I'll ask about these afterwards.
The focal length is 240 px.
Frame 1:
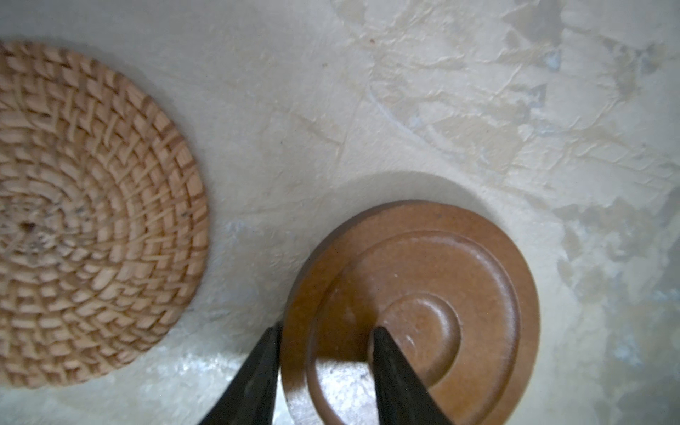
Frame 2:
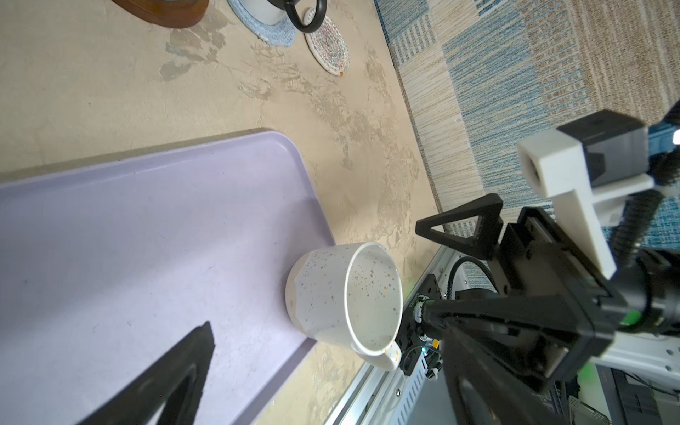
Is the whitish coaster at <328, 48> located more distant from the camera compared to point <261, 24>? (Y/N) Y
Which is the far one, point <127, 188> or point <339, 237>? point <339, 237>
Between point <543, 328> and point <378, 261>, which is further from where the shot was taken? point <378, 261>
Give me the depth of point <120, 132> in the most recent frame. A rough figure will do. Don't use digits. one hundred eighty-six millimetres
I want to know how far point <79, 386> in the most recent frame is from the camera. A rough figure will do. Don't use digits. one hundred forty-five millimetres
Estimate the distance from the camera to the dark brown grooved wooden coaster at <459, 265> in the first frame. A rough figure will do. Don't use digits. ninety-four millimetres
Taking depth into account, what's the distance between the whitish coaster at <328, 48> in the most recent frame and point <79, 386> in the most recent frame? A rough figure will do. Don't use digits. four hundred fifty-six millimetres
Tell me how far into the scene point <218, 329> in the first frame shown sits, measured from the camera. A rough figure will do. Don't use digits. ninety-four millimetres
